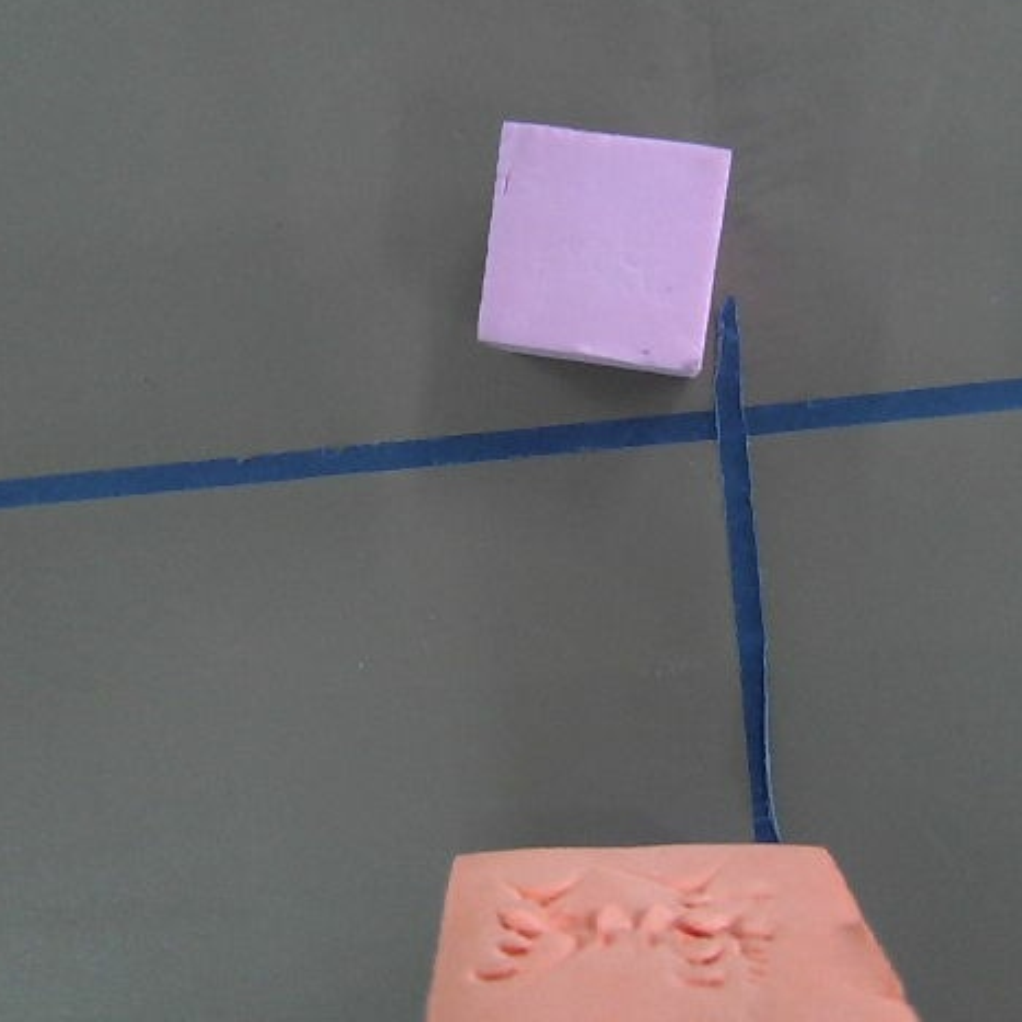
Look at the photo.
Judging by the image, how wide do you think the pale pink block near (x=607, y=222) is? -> 6.0 centimetres
